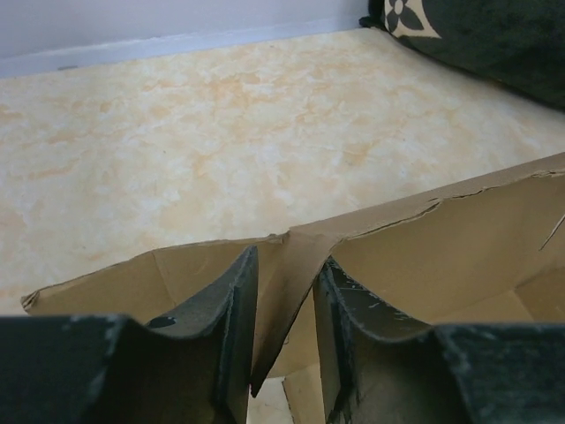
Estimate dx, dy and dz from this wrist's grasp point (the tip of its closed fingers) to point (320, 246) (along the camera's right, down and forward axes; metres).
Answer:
(0.013, -0.005, -0.004)

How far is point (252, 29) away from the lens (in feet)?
1.821

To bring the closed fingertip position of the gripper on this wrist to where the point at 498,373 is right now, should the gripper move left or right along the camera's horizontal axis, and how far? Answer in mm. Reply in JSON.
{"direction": "right", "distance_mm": 18}

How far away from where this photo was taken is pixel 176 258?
226 mm

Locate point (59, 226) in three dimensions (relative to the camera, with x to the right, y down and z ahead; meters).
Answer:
(-0.246, 0.015, 0.370)

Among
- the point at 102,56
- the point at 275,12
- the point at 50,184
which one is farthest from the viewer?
the point at 275,12

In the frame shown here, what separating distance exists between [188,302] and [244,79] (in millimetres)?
464

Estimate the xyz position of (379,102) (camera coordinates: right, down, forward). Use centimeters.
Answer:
(13.1, -15.5, 48.8)

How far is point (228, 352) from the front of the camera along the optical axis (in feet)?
0.240

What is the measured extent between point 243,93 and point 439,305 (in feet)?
1.197

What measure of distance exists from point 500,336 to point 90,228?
1.345ft

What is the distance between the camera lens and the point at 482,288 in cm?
32.1

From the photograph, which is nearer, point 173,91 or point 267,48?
point 173,91

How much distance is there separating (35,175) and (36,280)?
0.135m

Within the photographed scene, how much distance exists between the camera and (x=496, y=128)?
1.554 feet

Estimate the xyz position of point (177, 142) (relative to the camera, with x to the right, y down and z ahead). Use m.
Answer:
(-0.139, -0.088, 0.434)

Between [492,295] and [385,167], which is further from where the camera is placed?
[385,167]

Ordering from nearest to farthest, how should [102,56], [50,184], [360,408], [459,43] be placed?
[360,408] < [50,184] < [459,43] < [102,56]

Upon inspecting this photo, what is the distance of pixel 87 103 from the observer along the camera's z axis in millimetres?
461

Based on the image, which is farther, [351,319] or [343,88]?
[343,88]

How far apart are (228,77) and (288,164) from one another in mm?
178

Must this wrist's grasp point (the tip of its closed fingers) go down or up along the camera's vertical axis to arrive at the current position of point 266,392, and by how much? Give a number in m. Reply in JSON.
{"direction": "down", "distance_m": 0.138}

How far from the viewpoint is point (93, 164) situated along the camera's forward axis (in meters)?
0.412

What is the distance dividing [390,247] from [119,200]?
0.306 m

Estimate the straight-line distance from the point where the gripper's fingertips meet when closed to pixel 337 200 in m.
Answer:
0.262

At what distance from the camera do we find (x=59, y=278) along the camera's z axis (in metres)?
0.341

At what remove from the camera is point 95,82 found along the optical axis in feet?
1.578
